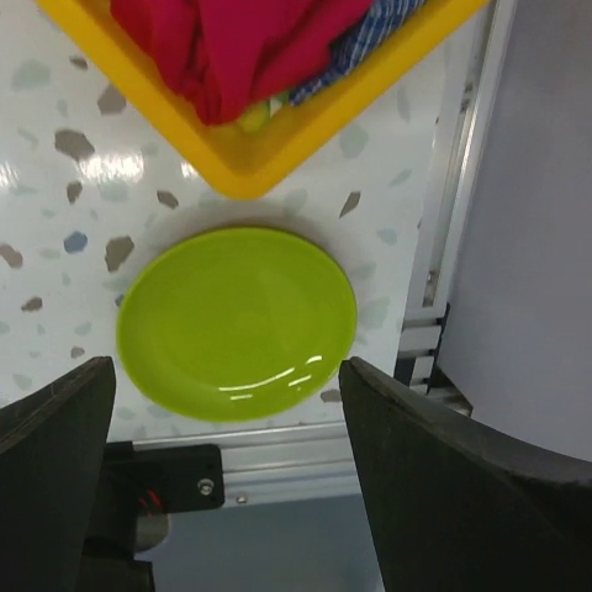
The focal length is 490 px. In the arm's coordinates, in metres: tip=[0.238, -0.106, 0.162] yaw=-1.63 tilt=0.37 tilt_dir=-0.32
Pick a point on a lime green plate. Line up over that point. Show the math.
Lime green plate: at (237, 323)
Spot straight below the gripper: (201, 201)
Gap right in the image ≈ 0.021 m
Gap up in the image ≈ -0.081 m
Image right, in the arm's axes = (cos(yaw), sin(yaw)) = (cos(-1.63), sin(-1.63)) = (-0.059, -0.998)
Image up, in the arm's axes = (-sin(yaw), cos(yaw)) = (0.998, -0.059)
Move = gap right × image right + gap up × image up = 0.021 × (-0.059, -0.998) + (-0.081) × (0.998, -0.059) = (-0.082, -0.016) m
Target = tip + move = (0.238, -0.106) + (-0.082, -0.016) = (0.156, -0.122) m
Length of the move = √((-0.082)² + (-0.016)²) = 0.084 m
Already lined up (within 0.02 m)? 0.084 ≥ 0.02, so no
